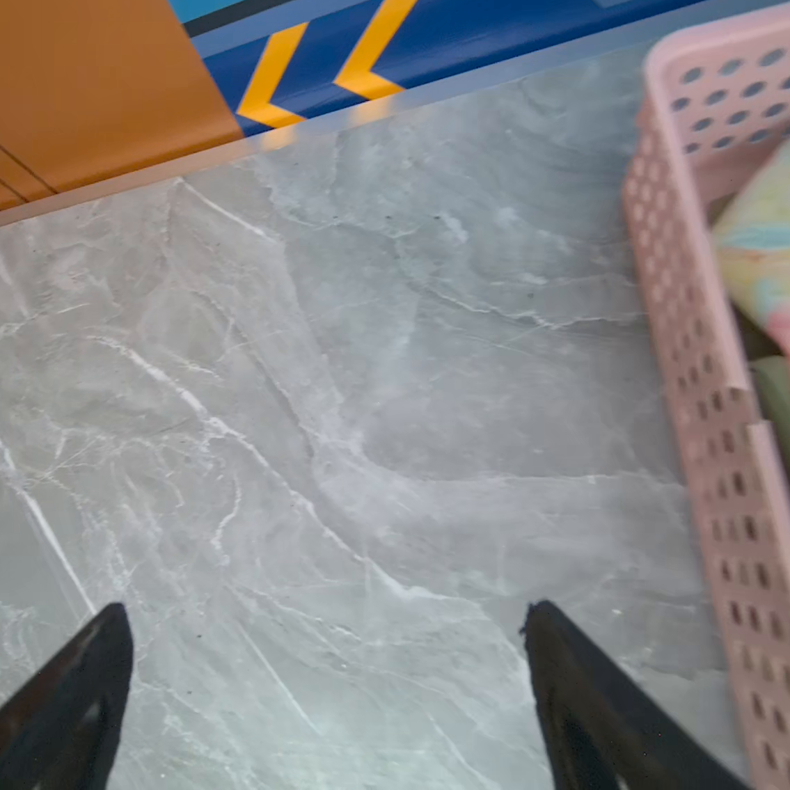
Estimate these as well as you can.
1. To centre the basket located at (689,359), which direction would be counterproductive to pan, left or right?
left
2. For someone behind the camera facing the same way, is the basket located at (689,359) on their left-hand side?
no
